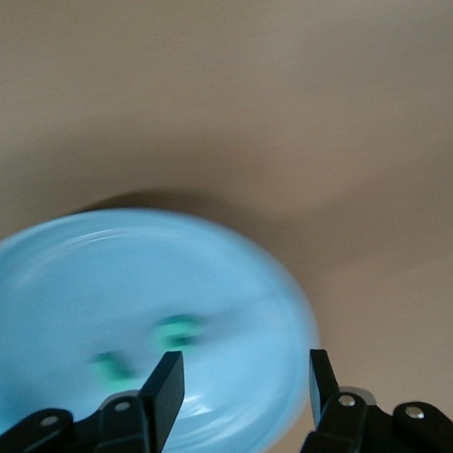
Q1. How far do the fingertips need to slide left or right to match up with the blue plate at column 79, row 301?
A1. Should be 97 millimeters to the left.

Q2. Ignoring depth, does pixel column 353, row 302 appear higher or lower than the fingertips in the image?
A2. In the image, pixel column 353, row 302 appears higher than the fingertips.

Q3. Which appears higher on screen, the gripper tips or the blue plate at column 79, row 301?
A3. The blue plate at column 79, row 301 is higher in the 2D image.

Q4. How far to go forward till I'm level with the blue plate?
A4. The blue plate is 42 millimeters ahead.

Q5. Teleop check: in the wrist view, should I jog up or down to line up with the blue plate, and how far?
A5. Estimate: 19 millimeters up.

